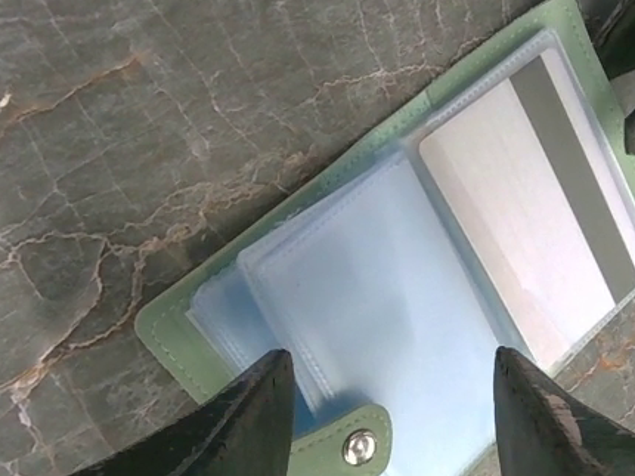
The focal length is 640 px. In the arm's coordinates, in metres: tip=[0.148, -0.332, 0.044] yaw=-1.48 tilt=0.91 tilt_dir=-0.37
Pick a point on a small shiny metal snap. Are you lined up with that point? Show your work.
Small shiny metal snap: pixel (361, 442)
Spot straight below the gripper: (338, 345)
Error right in the image ≈ 0.003 m
Error up in the image ≈ -0.025 m
Image right, in the arm's axes = (cos(yaw), sin(yaw)) = (cos(-1.48), sin(-1.48)) = (0.091, -0.996)
Image up, in the arm's axes = (-sin(yaw), cos(yaw)) = (0.996, 0.091)
Move = error right × image right + error up × image up = 0.003 × (0.091, -0.996) + (-0.025) × (0.996, 0.091) = (-0.025, -0.005) m
Goal = tip + move = (0.148, -0.332) + (-0.025, -0.005) = (0.123, -0.337) m
Distance to move = √((-0.025)² + (-0.005)²) = 0.025 m
Lined up (within 0.02 m)? 0.025 ≥ 0.02, so no
